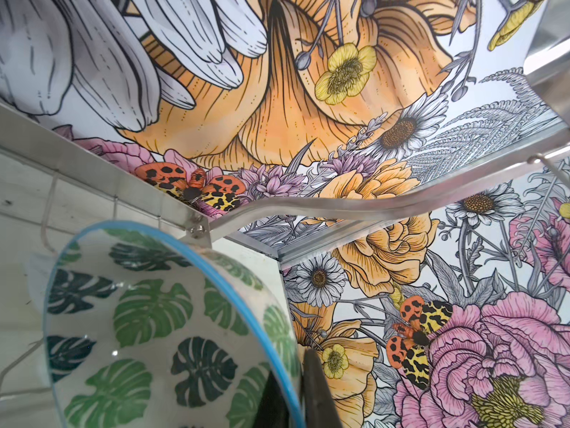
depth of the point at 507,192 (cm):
45
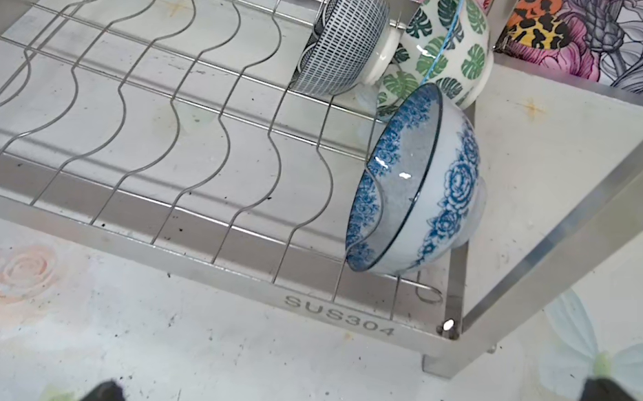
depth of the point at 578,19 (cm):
47
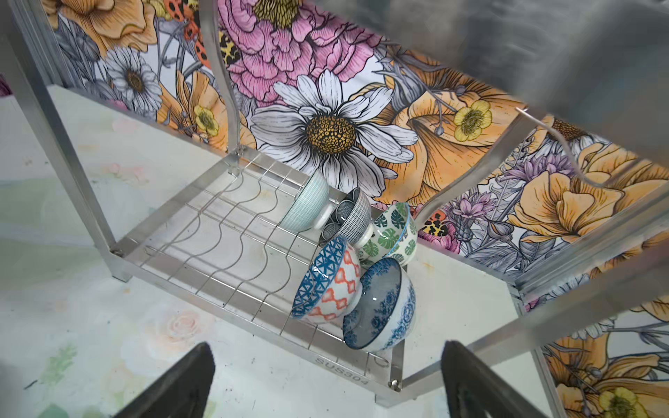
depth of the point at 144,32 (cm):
45
